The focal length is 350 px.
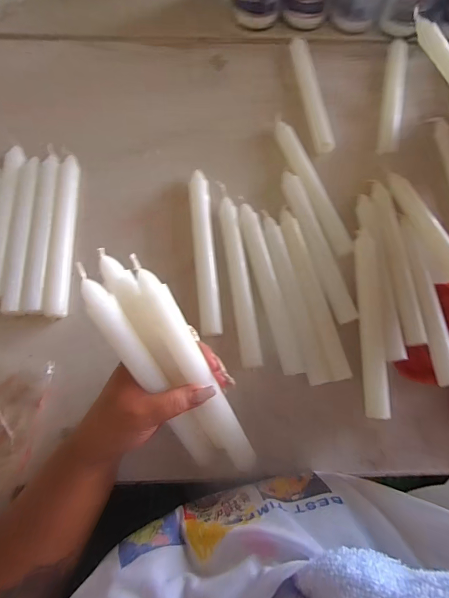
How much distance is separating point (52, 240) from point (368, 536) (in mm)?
405

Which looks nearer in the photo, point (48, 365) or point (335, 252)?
point (48, 365)

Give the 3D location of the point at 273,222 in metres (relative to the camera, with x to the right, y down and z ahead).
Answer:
(0.058, -0.090, 0.410)

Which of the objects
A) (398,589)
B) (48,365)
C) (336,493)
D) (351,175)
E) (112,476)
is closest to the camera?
(398,589)

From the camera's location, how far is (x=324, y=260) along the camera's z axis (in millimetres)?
396

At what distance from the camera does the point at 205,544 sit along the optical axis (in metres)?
0.263

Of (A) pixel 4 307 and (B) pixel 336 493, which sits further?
(A) pixel 4 307

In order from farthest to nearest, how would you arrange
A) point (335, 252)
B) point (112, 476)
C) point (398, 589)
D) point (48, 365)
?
point (335, 252), point (48, 365), point (112, 476), point (398, 589)

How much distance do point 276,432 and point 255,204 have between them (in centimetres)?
25.9

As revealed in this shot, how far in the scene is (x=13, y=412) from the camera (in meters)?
0.348

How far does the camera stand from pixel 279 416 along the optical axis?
0.358m

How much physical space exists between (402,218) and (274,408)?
269 mm

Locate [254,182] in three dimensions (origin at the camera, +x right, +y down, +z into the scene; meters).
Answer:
(0.038, -0.147, 0.439)

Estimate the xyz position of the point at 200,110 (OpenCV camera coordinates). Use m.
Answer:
(-0.034, -0.265, 0.492)

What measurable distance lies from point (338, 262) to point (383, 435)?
188 millimetres

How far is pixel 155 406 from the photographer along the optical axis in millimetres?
269

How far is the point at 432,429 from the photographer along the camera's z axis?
0.352 meters

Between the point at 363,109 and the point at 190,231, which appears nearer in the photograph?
the point at 190,231

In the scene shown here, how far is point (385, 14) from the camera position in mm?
536

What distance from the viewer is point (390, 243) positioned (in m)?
0.401

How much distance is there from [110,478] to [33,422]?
0.100 meters

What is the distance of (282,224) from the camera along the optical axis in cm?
41.1
